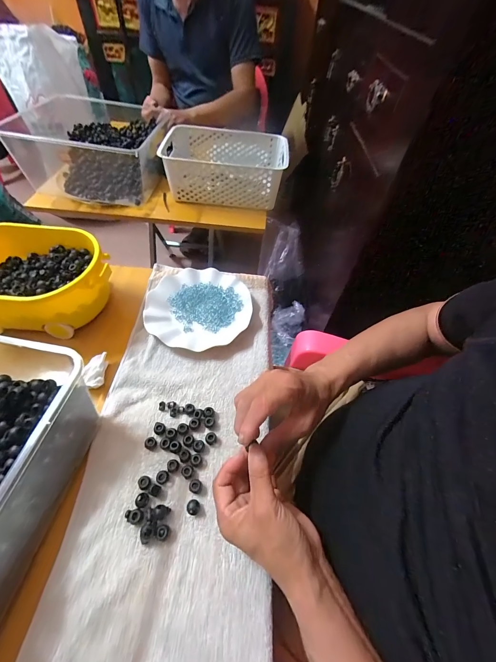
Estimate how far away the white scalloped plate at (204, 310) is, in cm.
50.1
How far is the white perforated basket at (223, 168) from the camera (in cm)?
73.3
